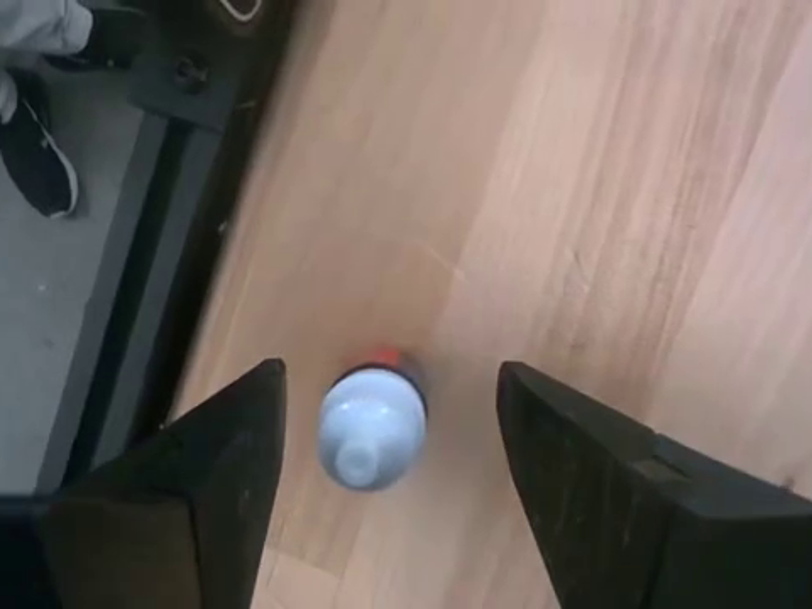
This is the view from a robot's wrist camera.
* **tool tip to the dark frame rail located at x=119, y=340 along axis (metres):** 0.021
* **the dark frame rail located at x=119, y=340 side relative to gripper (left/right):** left
